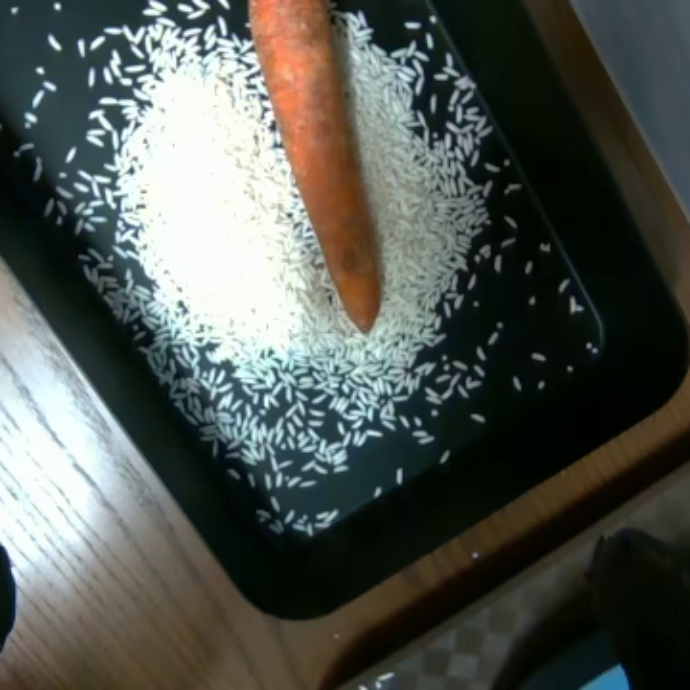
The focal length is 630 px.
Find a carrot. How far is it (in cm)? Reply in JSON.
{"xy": [292, 31], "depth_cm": 20.4}
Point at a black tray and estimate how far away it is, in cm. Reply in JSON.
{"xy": [301, 574], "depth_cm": 25.3}
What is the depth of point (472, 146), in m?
0.242
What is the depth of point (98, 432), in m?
0.254
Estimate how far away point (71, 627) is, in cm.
26.9
